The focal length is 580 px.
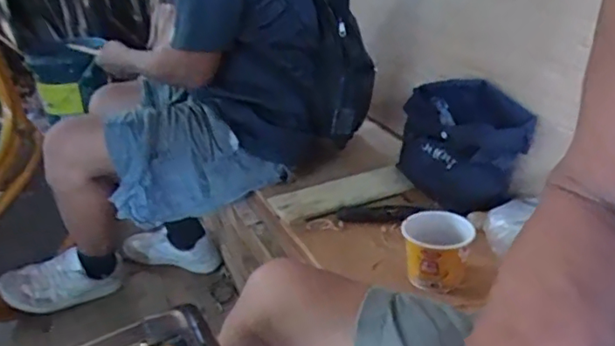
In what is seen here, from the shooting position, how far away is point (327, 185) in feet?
3.390

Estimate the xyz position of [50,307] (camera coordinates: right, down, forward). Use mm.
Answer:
(-540, 283, 1213)

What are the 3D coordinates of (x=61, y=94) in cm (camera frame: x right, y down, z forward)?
(-93.3, -29.7, 219.2)

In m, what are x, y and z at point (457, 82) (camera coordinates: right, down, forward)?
(0.256, -0.155, 0.989)

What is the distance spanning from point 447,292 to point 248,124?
0.460 meters

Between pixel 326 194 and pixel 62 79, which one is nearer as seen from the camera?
pixel 326 194

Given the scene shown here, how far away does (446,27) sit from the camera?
106.4 centimetres

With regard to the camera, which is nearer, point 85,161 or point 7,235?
point 85,161

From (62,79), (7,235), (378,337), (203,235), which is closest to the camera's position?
(378,337)

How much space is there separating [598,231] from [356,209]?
2.166ft

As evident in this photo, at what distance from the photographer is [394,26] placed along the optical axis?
1.174 metres

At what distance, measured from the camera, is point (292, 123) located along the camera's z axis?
1.074 metres

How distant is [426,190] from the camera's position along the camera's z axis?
3.240 feet

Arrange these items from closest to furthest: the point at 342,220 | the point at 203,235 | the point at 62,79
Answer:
the point at 342,220 < the point at 203,235 < the point at 62,79

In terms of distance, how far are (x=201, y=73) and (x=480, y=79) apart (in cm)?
48.5

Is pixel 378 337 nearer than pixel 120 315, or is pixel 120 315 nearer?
pixel 378 337

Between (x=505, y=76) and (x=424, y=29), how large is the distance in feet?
0.913

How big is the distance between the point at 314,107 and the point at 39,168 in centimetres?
56.8

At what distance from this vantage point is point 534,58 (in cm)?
96.1

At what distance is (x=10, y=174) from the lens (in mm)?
1207

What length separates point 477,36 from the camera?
1030mm

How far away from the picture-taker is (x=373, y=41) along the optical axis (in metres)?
1.148

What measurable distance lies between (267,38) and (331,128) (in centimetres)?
20.7
